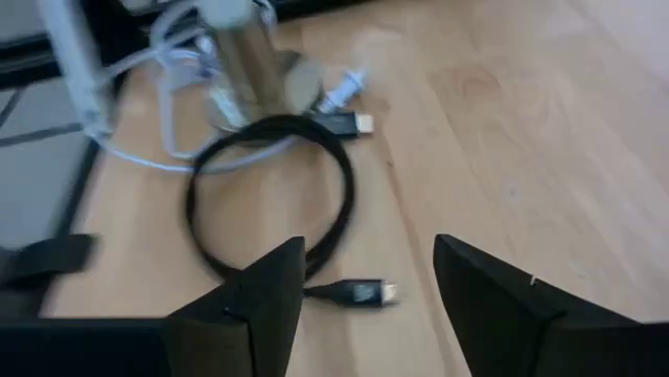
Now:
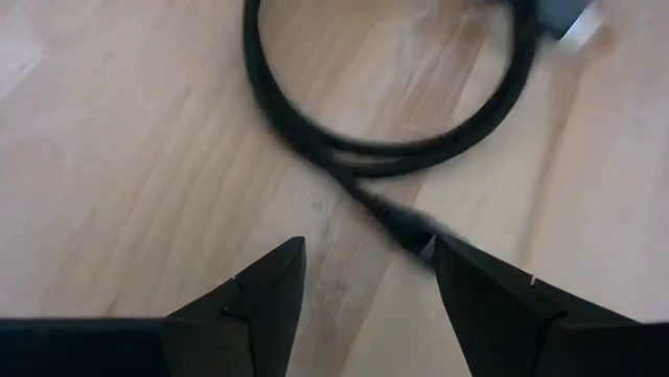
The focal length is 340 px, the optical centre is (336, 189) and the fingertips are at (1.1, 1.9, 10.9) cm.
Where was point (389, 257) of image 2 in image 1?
[344, 316]
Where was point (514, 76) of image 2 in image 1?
[346, 167]
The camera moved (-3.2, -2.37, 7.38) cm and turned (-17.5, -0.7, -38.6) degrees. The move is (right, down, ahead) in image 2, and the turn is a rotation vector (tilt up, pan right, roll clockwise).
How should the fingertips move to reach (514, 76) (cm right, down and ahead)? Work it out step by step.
In image 1: (346, 167)
Lens distortion: small
Corrected for the turn = (346, 167) rotated by (17.5, 0.7, 38.6) degrees = (398, 79)
Disparity in x = 398 - 514 = -116 px
Pixels from centre = 398 - 336 = 62 px
Depth = (focal length × move right - pixels from centre × move ahead) / disparity = (340 × (-3.2) - 62 × 7.38) / (-116) = (-1088 - 457.56) / (-116) = -1545.56 / (-116) = 13.3 cm
Right of the camera = (x - centre x) × depth / focal length = (514 - 336) × 13.3 / 340 = 7.0 cm
Down from the camera = (y - centre y) × depth / focal length = (76 - 189) × 13.3 / 340 = -4.4 cm
Offset = (right, down, depth) - fingertips = (7.0, -4.4, 13.3) - (1.1, 1.9, 10.9) = (5.9, -6.3, 2.4) cm
Is that point where the fingertips would close? no
